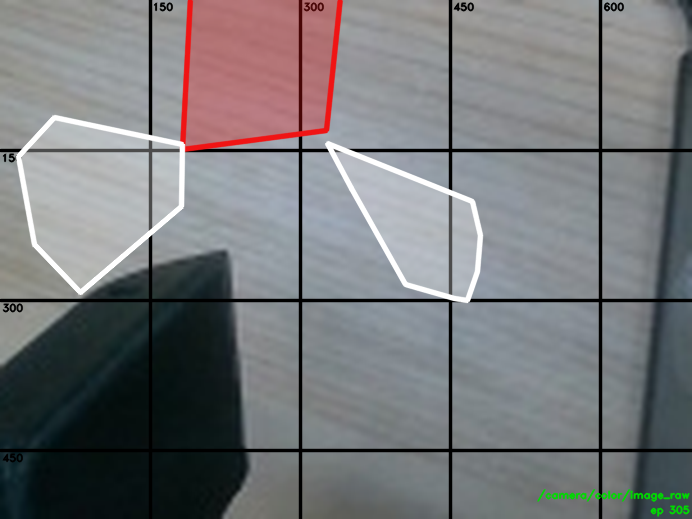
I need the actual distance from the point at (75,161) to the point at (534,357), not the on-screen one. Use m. 0.071 m
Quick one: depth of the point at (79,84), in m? 0.154 m
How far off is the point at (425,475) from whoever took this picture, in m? 0.114 m
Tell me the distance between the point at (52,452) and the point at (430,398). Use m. 0.059 m
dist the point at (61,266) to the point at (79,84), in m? 0.030 m
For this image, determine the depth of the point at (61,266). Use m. 0.140 m
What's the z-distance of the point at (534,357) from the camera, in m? 0.117 m
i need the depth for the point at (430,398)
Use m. 0.118 m
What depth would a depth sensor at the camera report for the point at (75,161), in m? 0.147 m
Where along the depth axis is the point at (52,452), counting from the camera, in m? 0.067 m
